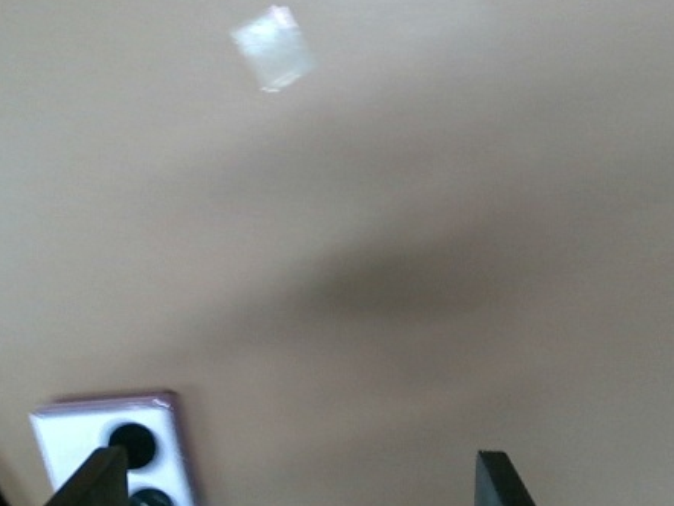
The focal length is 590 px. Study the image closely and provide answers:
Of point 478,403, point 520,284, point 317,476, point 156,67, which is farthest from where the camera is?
point 317,476

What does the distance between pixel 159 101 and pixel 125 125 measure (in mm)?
21

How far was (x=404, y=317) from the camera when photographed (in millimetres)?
296

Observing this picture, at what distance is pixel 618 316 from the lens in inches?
11.34

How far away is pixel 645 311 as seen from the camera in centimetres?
28.6

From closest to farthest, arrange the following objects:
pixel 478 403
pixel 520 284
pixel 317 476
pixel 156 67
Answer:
pixel 156 67 < pixel 520 284 < pixel 478 403 < pixel 317 476

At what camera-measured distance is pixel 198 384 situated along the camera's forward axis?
317 mm

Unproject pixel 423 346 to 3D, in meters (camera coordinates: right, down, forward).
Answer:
(0.044, 0.047, 0.300)

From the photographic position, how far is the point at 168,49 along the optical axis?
0.26 meters

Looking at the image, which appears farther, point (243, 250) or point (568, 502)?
point (568, 502)

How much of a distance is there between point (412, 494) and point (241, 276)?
15.5cm

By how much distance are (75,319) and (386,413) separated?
6.73 inches

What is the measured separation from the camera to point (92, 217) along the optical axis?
0.29 m

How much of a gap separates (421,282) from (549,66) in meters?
0.11

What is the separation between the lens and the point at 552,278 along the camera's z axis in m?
0.28

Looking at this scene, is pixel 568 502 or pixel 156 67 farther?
pixel 568 502

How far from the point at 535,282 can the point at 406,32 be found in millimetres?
132

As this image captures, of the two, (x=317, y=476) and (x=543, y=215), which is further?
(x=317, y=476)

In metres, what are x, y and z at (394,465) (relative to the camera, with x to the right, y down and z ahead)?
(0.031, 0.116, 0.323)

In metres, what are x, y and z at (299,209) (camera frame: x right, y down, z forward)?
(-0.018, -0.021, 0.282)

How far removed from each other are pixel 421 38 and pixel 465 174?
64 millimetres

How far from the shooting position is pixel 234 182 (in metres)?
0.28

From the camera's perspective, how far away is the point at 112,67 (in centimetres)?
26.7
